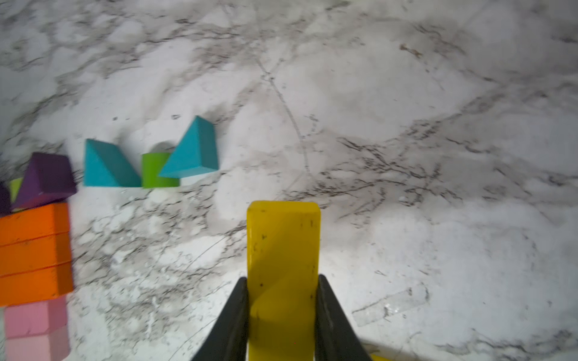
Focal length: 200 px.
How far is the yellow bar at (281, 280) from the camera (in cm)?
7.7
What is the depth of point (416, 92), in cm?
16.0
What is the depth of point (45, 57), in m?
0.241
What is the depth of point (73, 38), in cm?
23.5
